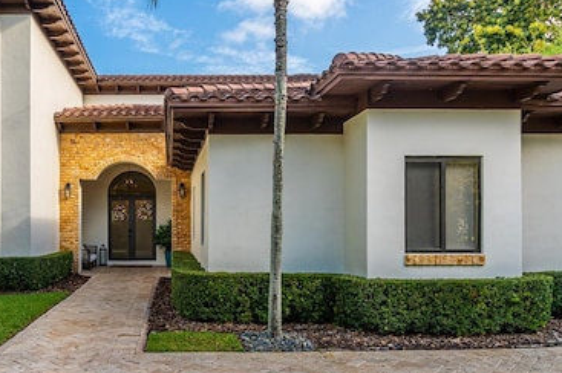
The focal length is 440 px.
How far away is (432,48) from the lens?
26.3 m

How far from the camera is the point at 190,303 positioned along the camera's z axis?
770cm

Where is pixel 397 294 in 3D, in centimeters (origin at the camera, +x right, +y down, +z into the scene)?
(178, 172, 730)

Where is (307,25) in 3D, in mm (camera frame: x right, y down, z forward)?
(497, -3528, 9924)

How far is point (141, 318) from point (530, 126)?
847 centimetres

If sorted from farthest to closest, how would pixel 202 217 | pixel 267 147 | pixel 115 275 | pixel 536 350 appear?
1. pixel 115 275
2. pixel 202 217
3. pixel 267 147
4. pixel 536 350

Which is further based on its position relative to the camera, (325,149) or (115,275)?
(115,275)

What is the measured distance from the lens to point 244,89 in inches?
314

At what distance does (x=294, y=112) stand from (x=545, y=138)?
5151 millimetres

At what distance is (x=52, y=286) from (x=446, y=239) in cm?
1005

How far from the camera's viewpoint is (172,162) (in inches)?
548

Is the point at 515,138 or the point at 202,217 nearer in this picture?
the point at 515,138

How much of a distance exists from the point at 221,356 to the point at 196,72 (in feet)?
52.0

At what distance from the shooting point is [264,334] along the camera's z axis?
6998 millimetres

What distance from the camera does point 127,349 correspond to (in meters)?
6.15

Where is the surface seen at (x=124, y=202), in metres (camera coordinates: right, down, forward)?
(-6.41, 0.66, 17.14)

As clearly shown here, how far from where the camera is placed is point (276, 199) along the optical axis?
21.9 feet

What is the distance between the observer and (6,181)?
11.1 meters

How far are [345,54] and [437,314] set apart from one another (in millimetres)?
4335

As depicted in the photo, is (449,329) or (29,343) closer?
(29,343)

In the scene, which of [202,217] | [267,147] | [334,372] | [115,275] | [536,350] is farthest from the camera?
[115,275]

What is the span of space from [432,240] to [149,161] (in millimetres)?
10248

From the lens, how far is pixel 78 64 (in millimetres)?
15118
